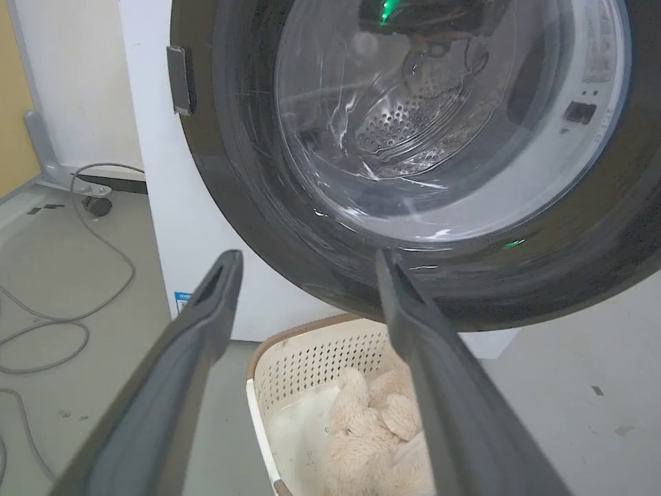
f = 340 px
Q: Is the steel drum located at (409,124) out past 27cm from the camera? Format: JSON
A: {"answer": true}
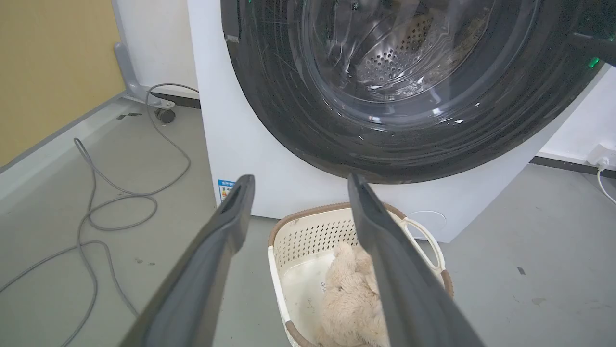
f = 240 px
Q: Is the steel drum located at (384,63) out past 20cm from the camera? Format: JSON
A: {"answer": true}
